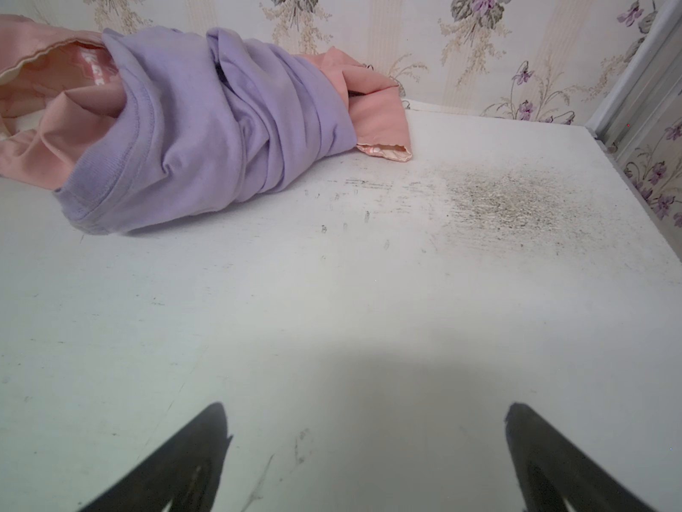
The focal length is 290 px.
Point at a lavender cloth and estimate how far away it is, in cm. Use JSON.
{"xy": [215, 135], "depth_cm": 19.6}
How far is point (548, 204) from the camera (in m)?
0.272
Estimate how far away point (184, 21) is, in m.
0.370
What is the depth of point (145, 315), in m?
0.188
